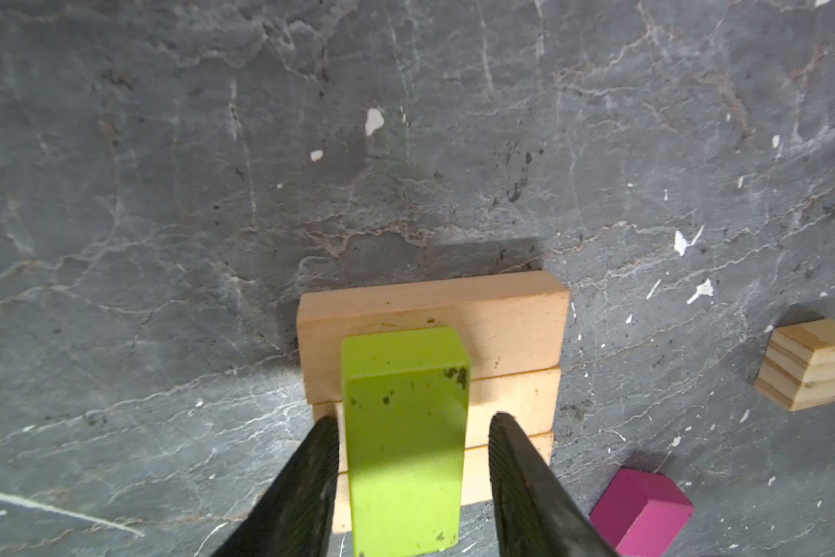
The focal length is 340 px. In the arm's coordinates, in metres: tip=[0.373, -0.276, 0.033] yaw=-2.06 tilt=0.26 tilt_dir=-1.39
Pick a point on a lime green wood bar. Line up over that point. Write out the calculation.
Lime green wood bar: at (406, 461)
Going straight down, the gripper lands at: (412, 440)
Error right in the picture ≈ -0.004 m
Error up in the picture ≈ 0.003 m
Picture right, in the arm's axes = (cos(yaw), sin(yaw)) = (cos(-2.06), sin(-2.06)) = (-0.470, -0.883)
Picture up, in the arm's axes = (-sin(yaw), cos(yaw)) = (0.883, -0.470)
Move = error right × picture right + error up × picture up = -0.004 × (-0.470, -0.883) + 0.003 × (0.883, -0.470) = (0.005, 0.002) m
Goal = tip + move = (0.373, -0.276) + (0.005, 0.002) = (0.378, -0.274) m
Length of the move = √(0.005² + 0.002²) = 0.005 m
Lined up before the move (within 0.02 m)? 0.005 < 0.02, so yes
